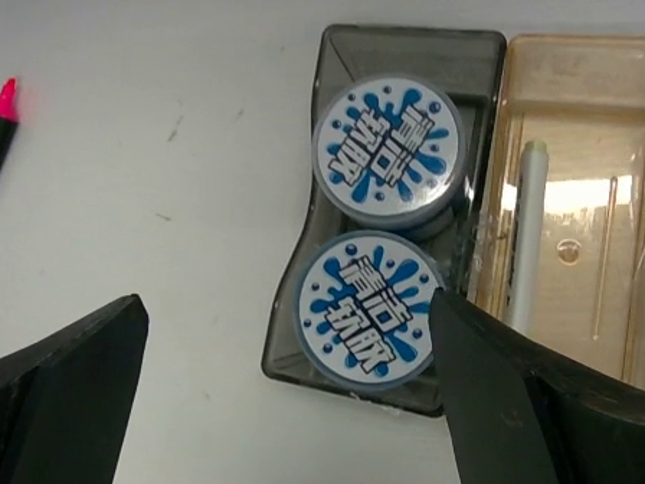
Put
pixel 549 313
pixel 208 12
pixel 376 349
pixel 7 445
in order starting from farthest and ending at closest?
pixel 208 12, pixel 549 313, pixel 376 349, pixel 7 445

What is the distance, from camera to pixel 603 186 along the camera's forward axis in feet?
0.904

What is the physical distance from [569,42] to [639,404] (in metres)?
0.190

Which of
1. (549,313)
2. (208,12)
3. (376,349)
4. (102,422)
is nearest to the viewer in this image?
(102,422)

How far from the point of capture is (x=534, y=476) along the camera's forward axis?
8.4 centimetres

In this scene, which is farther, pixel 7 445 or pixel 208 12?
pixel 208 12

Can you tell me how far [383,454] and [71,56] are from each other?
0.316m

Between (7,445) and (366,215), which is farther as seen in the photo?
(366,215)

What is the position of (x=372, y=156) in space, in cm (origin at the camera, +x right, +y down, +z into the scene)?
(2.0, -3.5, 23.3)

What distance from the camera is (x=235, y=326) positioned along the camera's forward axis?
318mm

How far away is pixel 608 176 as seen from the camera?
27.6cm

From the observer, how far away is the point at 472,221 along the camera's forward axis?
0.805ft

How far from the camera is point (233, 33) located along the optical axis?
0.341 meters

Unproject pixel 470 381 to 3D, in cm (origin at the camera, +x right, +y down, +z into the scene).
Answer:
(3.0, 2.8, 11.6)

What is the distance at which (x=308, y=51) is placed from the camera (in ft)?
1.072

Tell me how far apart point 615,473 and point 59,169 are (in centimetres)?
36.9

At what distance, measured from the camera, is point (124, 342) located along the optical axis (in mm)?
131

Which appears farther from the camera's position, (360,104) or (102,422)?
(360,104)

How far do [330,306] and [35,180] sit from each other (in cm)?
24.4

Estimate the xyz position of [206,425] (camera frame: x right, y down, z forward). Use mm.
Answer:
(-64, 102, 315)

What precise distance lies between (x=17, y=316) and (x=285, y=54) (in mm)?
236

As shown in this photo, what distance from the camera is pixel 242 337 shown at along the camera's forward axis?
316 mm

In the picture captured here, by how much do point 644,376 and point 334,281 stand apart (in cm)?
15.0
